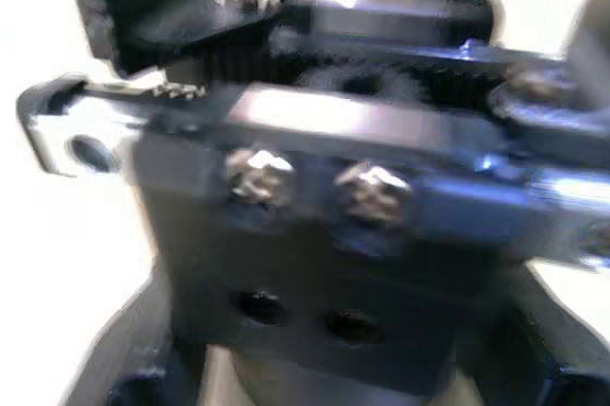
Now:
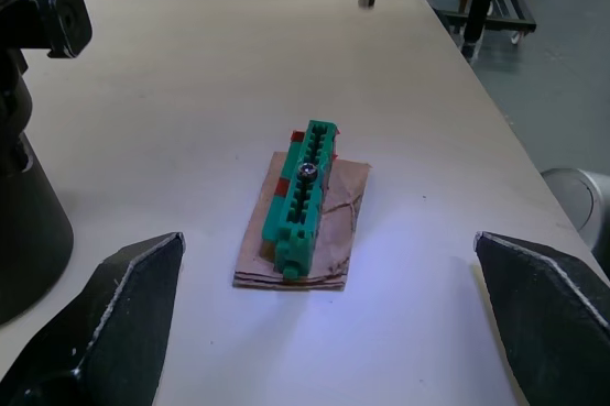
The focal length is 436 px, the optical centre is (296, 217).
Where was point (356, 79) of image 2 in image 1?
out of view
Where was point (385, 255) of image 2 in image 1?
out of view
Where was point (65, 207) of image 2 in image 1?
hidden
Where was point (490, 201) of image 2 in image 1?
out of view
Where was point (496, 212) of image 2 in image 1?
out of view
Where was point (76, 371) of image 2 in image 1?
on the gripper
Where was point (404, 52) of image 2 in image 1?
out of view
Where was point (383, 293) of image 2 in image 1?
out of view
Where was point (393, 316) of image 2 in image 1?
out of view
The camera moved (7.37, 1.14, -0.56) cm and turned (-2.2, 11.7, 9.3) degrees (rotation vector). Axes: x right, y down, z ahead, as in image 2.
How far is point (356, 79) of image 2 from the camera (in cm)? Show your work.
In image 1: out of view, so can't triangulate
Estimated depth ≈ 16.4 cm
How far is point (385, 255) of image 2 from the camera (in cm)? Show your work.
In image 1: out of view, so can't triangulate
Estimated depth ≈ 10.8 cm
